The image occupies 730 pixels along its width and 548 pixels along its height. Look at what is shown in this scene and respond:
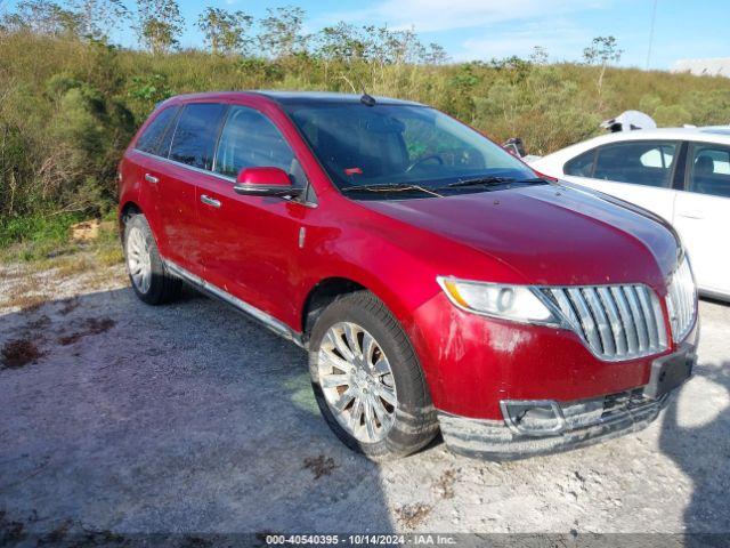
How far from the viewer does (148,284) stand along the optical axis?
524 centimetres

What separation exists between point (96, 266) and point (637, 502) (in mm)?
5810

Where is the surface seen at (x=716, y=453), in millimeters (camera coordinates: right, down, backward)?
(1801, 920, -3178)

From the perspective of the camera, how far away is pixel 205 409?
362cm

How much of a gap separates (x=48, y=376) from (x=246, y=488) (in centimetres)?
198

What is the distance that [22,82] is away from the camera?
412 inches

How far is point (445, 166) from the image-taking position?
3.75m

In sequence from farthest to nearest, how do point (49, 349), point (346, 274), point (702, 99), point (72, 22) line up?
1. point (702, 99)
2. point (72, 22)
3. point (49, 349)
4. point (346, 274)

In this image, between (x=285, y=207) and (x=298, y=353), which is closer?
(x=285, y=207)

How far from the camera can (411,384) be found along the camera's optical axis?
8.82ft

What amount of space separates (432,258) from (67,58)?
14.1 metres

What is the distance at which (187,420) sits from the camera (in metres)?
3.49

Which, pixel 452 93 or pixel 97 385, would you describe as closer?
pixel 97 385

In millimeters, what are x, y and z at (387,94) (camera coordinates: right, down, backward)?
(442, -3572, -12344)

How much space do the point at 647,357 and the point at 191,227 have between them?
3.07m

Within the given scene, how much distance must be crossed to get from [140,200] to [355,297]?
2906mm

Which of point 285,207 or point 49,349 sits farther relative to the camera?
point 49,349

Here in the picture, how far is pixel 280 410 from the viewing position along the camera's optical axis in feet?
11.8

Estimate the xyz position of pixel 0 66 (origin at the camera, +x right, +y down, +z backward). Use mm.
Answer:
(-7040, -4000, -11992)

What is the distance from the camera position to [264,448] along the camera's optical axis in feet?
10.6

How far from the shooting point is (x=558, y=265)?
2.56 meters

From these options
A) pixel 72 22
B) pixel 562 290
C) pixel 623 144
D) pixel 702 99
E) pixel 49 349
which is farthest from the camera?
pixel 702 99

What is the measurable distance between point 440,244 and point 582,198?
1337mm
